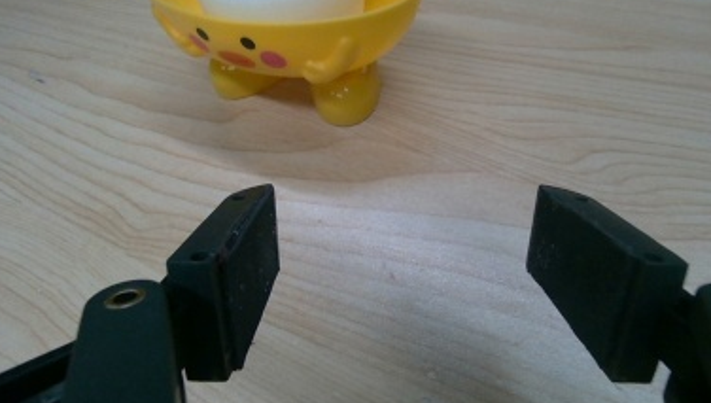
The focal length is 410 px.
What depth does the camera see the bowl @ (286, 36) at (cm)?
14.2 centimetres

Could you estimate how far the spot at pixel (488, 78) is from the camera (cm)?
18.9 centimetres

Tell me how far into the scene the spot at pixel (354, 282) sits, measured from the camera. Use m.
0.145 metres

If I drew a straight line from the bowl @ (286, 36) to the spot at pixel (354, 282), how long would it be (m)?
0.088 metres

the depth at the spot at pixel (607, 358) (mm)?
73 millimetres

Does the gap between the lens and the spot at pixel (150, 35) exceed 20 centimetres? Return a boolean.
true

